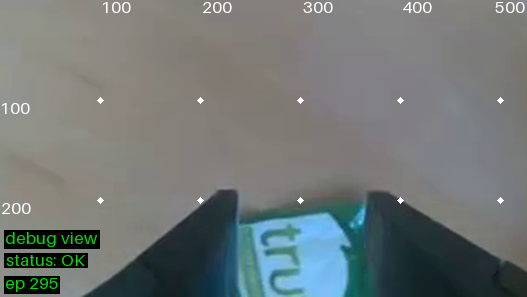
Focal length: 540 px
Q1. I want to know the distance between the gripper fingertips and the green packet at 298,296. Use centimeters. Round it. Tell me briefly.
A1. Around 4cm, I'd say.

